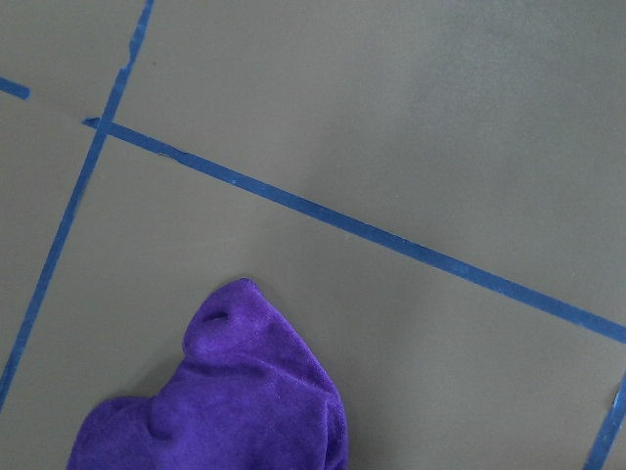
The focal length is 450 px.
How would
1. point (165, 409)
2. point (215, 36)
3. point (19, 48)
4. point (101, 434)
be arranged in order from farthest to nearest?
point (19, 48) → point (215, 36) → point (101, 434) → point (165, 409)

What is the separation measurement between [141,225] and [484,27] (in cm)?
27.9

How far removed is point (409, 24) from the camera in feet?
1.015

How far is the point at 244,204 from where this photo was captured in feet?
1.073

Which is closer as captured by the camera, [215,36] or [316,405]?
[316,405]

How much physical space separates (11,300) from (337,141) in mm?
285

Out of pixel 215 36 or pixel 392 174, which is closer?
pixel 392 174

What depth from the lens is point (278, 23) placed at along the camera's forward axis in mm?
325

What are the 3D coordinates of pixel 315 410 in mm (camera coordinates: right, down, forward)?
(1, 114, 292)

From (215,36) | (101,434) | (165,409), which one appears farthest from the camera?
(215,36)

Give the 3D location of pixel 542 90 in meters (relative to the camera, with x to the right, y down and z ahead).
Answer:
(0.148, -0.093, 0.294)

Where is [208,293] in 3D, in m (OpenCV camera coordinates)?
(-0.077, 0.044, 0.330)

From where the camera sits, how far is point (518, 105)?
0.296 metres

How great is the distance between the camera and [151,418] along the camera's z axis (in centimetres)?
27.8

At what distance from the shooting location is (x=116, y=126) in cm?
34.5

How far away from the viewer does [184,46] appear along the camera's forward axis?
33.7 cm

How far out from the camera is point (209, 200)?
1.087ft

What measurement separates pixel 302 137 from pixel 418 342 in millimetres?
162

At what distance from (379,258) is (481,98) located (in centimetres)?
12.7

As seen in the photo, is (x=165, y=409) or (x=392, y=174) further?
(x=392, y=174)

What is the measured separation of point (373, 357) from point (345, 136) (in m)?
0.154

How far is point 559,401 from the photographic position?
0.288m

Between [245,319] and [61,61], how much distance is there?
9.91 inches
